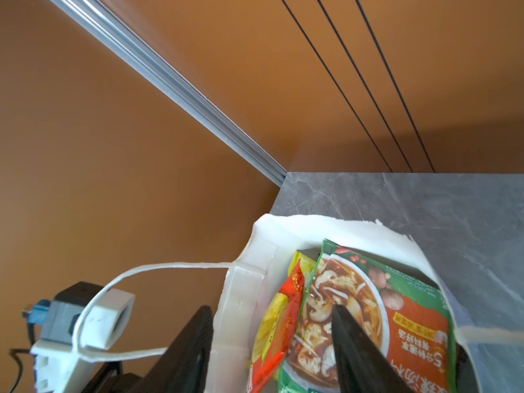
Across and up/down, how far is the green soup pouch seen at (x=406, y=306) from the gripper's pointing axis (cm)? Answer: 11.6 to the right and 7.8 down
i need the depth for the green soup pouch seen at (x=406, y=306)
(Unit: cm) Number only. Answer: 18.6
